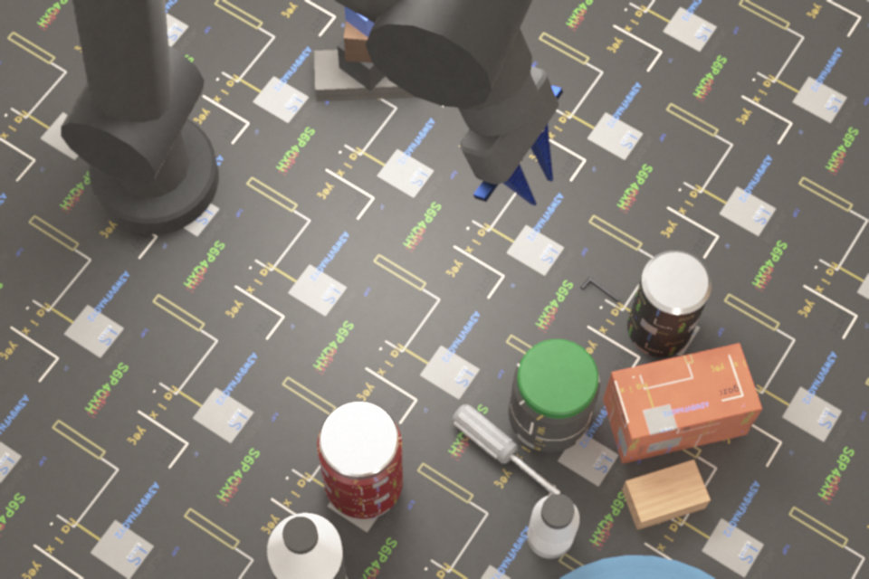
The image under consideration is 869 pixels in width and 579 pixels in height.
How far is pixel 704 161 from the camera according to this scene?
1.667 m

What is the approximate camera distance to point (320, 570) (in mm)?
1348

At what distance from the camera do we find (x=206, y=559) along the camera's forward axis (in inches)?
58.71

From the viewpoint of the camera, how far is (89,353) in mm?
1573

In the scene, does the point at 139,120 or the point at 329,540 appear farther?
the point at 139,120

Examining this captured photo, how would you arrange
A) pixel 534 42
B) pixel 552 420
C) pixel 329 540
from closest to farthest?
1. pixel 329 540
2. pixel 552 420
3. pixel 534 42

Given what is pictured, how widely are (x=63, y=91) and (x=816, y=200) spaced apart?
813mm

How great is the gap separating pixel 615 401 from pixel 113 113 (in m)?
0.544

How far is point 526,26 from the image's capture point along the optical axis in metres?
1.732

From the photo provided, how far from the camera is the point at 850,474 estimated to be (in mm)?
1531

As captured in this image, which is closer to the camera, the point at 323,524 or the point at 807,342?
the point at 323,524

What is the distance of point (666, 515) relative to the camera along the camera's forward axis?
1.489 metres

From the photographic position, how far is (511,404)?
4.927 ft

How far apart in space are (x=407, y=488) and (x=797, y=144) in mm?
563

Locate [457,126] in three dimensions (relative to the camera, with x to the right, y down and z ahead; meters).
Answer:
(0.025, -0.175, 1.681)

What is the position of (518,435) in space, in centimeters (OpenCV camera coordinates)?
(8.2, 14.3, 153.2)

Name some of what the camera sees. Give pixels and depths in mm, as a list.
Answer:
- screwdriver [494,441]: 1515 mm
- bottle [553,526]: 1414 mm

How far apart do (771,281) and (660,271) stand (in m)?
0.187
